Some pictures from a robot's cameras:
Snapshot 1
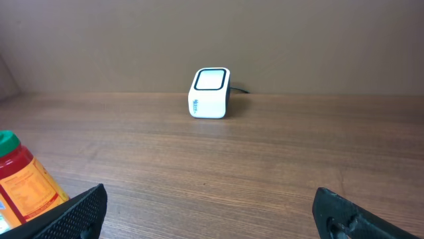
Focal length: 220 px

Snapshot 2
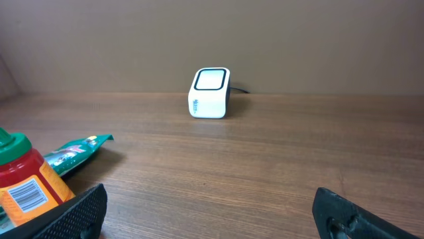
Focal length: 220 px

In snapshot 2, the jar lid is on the left.
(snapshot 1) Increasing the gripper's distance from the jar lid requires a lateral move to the right.
